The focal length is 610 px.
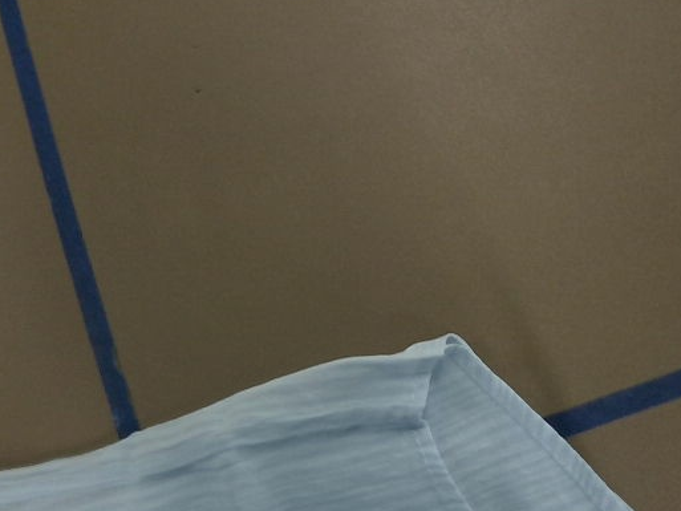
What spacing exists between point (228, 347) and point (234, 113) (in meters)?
0.103

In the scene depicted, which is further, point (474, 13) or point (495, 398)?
point (474, 13)

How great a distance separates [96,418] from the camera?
0.852ft

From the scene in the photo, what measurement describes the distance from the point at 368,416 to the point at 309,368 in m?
0.030

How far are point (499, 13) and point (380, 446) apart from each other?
0.618 ft

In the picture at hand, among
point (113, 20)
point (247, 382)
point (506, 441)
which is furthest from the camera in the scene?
point (113, 20)

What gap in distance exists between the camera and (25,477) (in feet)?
0.846

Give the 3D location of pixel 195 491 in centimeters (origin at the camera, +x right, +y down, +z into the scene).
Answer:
(-5.7, 9.3, 24.0)

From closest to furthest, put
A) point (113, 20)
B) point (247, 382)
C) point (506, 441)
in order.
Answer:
1. point (506, 441)
2. point (247, 382)
3. point (113, 20)

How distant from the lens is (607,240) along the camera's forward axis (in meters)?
0.241

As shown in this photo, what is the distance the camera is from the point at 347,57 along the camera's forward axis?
27.0cm

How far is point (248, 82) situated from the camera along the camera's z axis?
278 millimetres

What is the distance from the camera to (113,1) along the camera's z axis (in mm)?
295

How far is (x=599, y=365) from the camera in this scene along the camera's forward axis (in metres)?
0.232

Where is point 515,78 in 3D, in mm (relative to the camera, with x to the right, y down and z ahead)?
(74, -74, 258)

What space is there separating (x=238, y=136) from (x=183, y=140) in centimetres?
2.5

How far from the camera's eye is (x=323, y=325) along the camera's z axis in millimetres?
251

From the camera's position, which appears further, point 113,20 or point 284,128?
point 113,20

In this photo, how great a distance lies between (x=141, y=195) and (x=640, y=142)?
213 mm

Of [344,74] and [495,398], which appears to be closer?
[495,398]

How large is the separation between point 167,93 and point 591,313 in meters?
0.205

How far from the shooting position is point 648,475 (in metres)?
0.222

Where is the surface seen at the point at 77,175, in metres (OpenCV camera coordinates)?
(-0.117, -0.035, 0.283)
